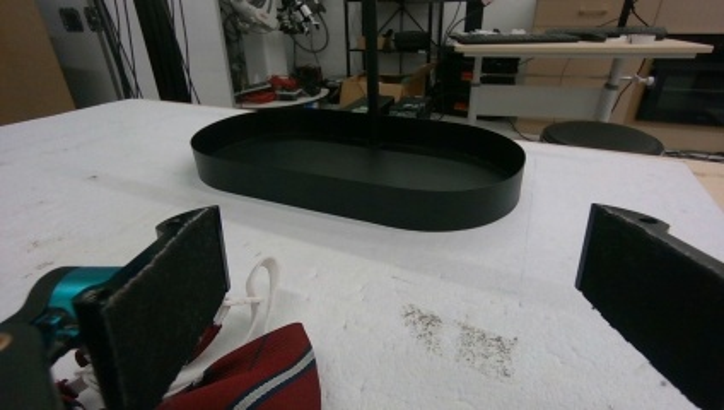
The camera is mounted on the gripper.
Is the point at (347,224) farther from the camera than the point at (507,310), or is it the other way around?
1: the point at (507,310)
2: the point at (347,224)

2

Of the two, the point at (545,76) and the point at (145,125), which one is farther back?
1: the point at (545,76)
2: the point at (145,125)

1

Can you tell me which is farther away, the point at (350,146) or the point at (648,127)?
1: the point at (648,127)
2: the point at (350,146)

1

